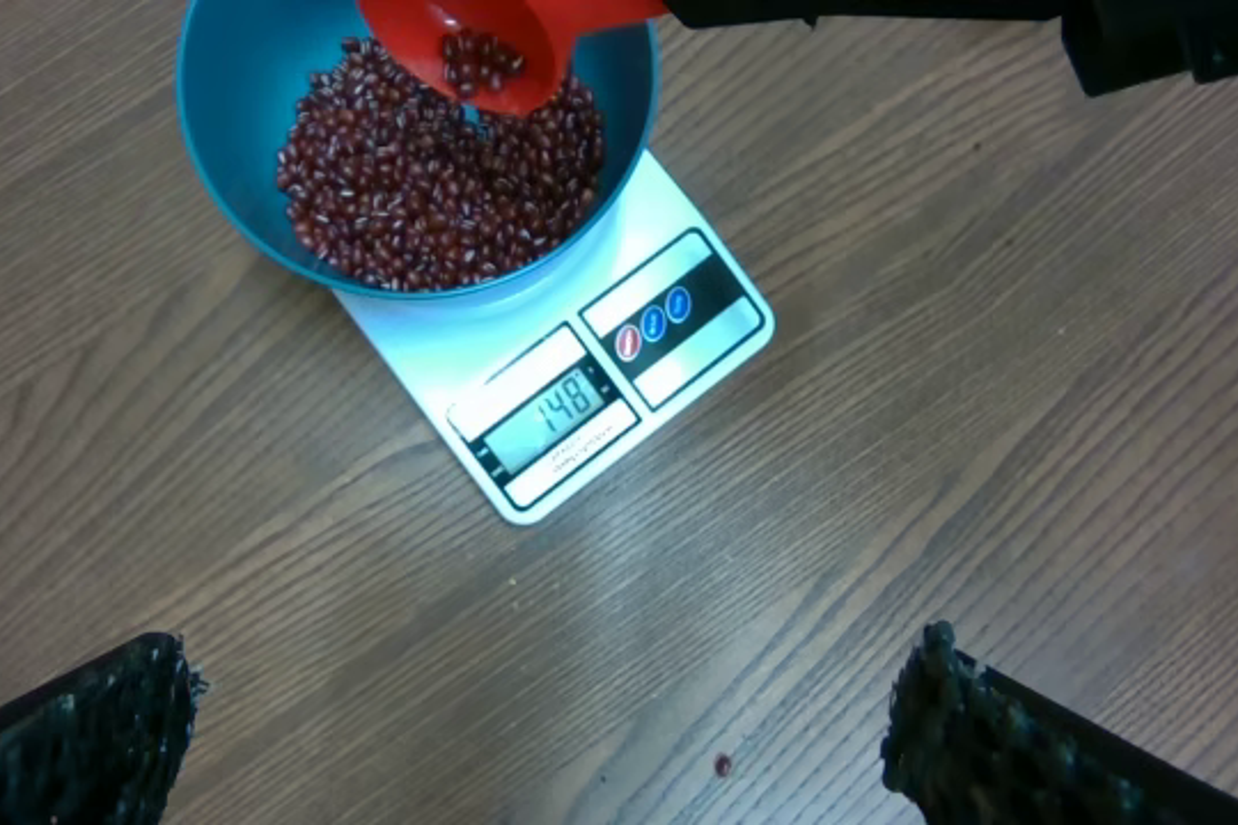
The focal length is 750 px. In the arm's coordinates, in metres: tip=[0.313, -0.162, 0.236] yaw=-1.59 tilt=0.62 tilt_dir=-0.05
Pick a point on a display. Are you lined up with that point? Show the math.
Display: at (549, 415)
Spot straight below the gripper: (542, 576)
Offset right in the image: about 0.002 m
Offset up in the image: about 0.070 m
Image right, in the arm's axes = (cos(yaw), sin(yaw)) = (cos(-1.59), sin(-1.59)) = (-0.019, -1.000)
Image up, in the arm's axes = (-sin(yaw), cos(yaw)) = (1.000, -0.019)
Move = offset right * image right + offset up * image up = 0.002 * (-0.019, -1.000) + 0.070 * (1.000, -0.019) = (0.070, -0.003) m
Target = tip + move = (0.313, -0.162) + (0.070, -0.003) = (0.383, -0.165) m
Length of the move = sqrt(0.070^2 + (-0.003)^2) = 0.070 m
Lined up (within 0.02 m)? 0.070 >= 0.02, so no
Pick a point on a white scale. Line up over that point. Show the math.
White scale: at (549, 367)
Spot straight below the gripper: (542, 576)
Offset right in the image: about 0.001 m
Offset up in the image: about 0.091 m
Image right, in the arm's axes = (cos(yaw), sin(yaw)) = (cos(-1.59), sin(-1.59)) = (-0.019, -1.000)
Image up, in the arm's axes = (-sin(yaw), cos(yaw)) = (1.000, -0.019)
Move = offset right * image right + offset up * image up = 0.001 * (-0.019, -1.000) + 0.091 * (1.000, -0.019) = (0.091, -0.003) m
Target = tip + move = (0.313, -0.162) + (0.091, -0.003) = (0.404, -0.165) m
Length of the move = sqrt(0.091^2 + (-0.003)^2) = 0.091 m
Already lined up (within 0.02 m)? 0.091 >= 0.02, so no
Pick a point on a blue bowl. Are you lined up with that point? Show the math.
Blue bowl: at (255, 42)
Spot straight below the gripper: (542, 576)
Offset right in the image: about -0.114 m
Offset up in the image: about 0.207 m
Image right, in the arm's axes = (cos(yaw), sin(yaw)) = (cos(-1.59), sin(-1.59)) = (-0.019, -1.000)
Image up, in the arm's axes = (-sin(yaw), cos(yaw)) = (1.000, -0.019)
Move = offset right * image right + offset up * image up = -0.114 * (-0.019, -1.000) + 0.207 * (1.000, -0.019) = (0.209, 0.110) m
Target = tip + move = (0.313, -0.162) + (0.209, 0.110) = (0.522, -0.052) m
Length of the move = sqrt(0.209^2 + 0.110^2) = 0.236 m
Lined up (within 0.02 m)? 0.236 >= 0.02, so no
